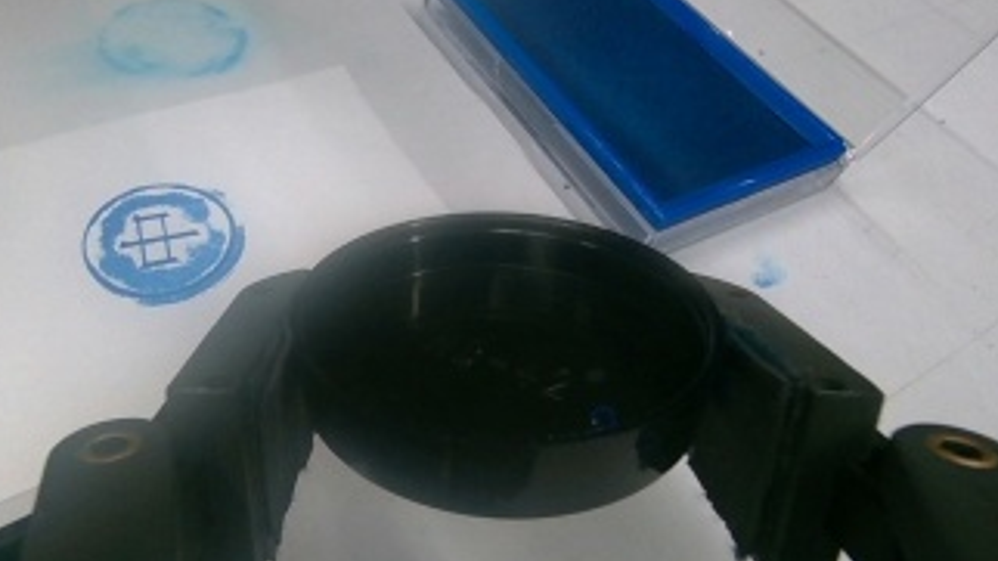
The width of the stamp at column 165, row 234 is 1.6 inches.
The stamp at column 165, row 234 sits 7.3 inches from the camera.
